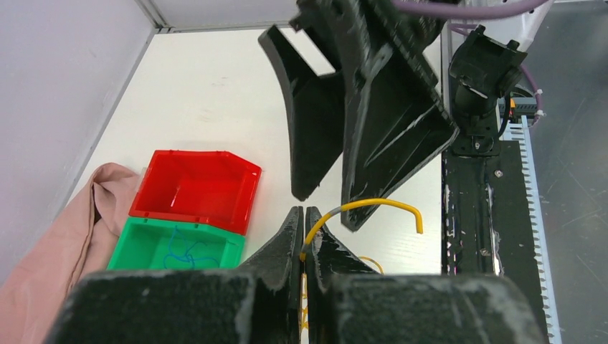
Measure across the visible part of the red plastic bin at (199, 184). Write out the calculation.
Real size ≈ 18.2 cm
Opposite edges: (144, 178), (253, 196)
Apparent size = √((253 - 144)² + (196 - 178)²) = 110 px
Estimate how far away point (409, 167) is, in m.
0.174
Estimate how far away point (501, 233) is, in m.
0.437
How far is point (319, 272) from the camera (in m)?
0.073
